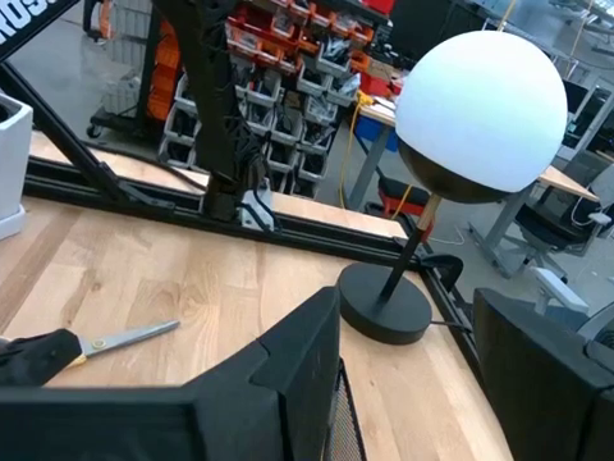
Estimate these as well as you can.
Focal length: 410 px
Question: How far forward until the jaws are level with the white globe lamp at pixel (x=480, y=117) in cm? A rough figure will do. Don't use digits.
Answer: Thirty-five centimetres.

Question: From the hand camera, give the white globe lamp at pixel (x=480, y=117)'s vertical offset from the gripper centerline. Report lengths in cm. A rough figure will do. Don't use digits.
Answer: Two centimetres up.

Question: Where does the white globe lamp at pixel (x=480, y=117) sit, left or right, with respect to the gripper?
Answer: Right.

